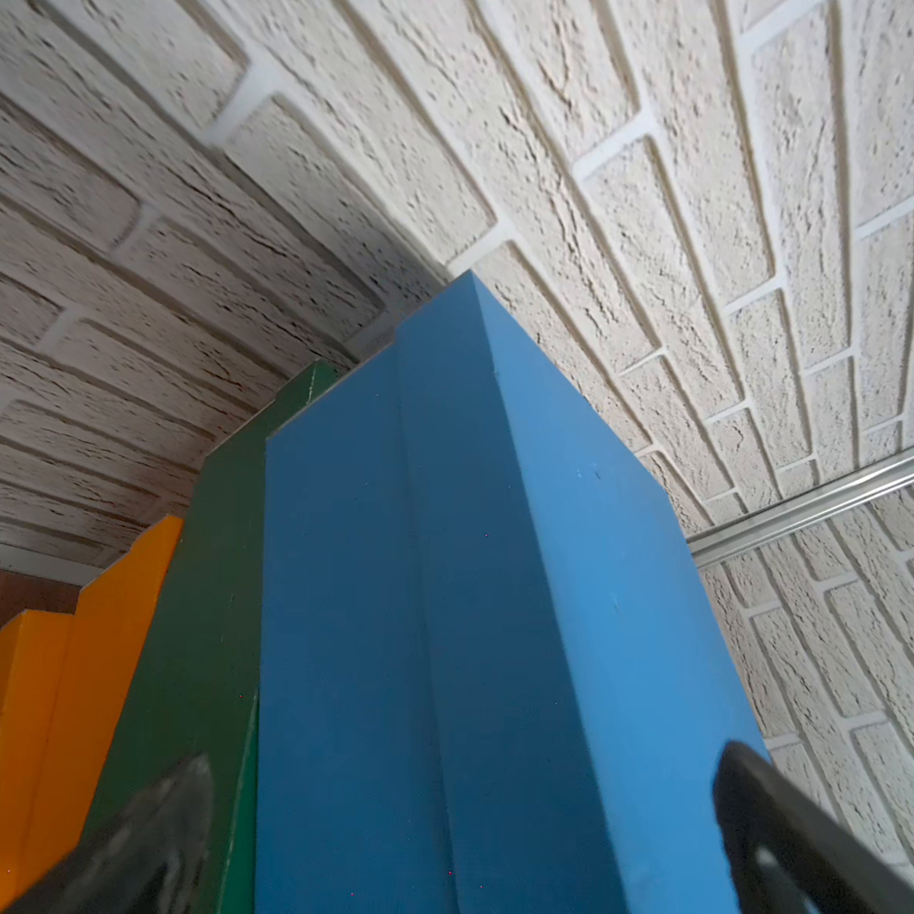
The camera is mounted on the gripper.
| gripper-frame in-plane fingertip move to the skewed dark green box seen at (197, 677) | left by 12 cm, down by 9 cm |
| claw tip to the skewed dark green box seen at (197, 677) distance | 18 cm |
